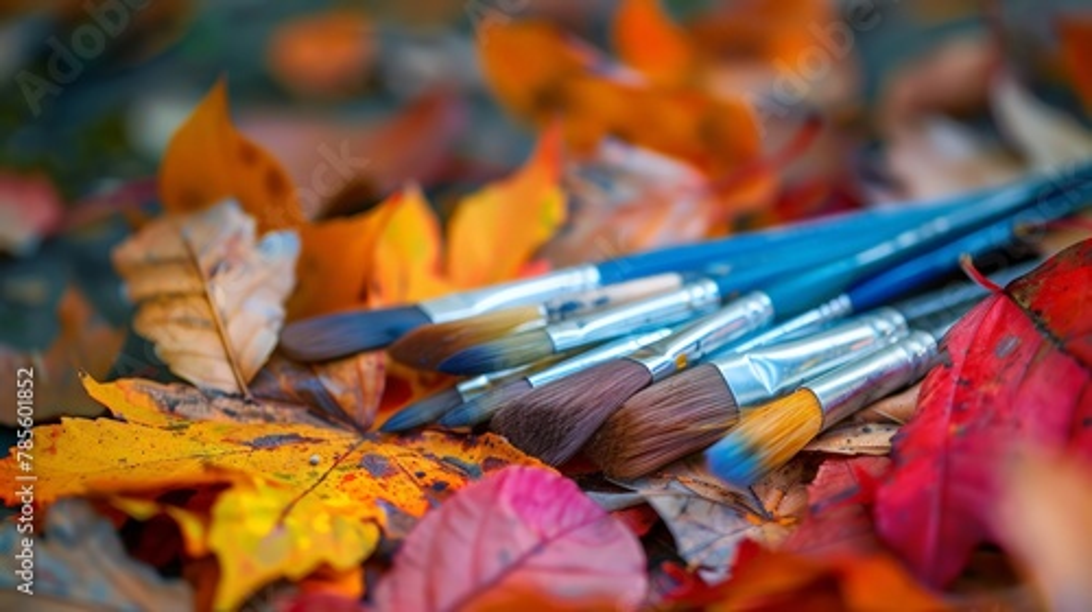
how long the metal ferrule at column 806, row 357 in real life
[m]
0.037
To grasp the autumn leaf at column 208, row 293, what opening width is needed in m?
0.037
